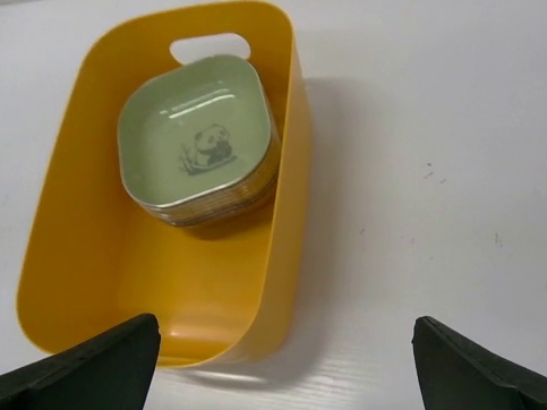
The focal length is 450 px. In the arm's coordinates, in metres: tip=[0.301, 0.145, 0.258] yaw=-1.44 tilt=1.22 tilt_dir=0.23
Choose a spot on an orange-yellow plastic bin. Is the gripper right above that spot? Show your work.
Orange-yellow plastic bin: pixel (103, 263)
Where the gripper would land: (374, 385)
Error right in the image ≈ -0.248 m
Error up in the image ≈ 0.115 m
Image right, in the arm's axes = (cos(yaw), sin(yaw)) = (cos(-1.44), sin(-1.44)) = (0.130, -0.991)
Image up, in the arm's axes = (-sin(yaw), cos(yaw)) = (0.991, 0.130)
Move = error right × image right + error up × image up = -0.248 × (0.130, -0.991) + 0.115 × (0.991, 0.130) = (0.082, 0.261) m
Target = tip + move = (0.301, 0.145) + (0.082, 0.261) = (0.383, 0.406) m
Length of the move = √(0.082² + 0.261²) = 0.274 m
Lined up (within 0.02 m)? 0.274 ≥ 0.02, so no
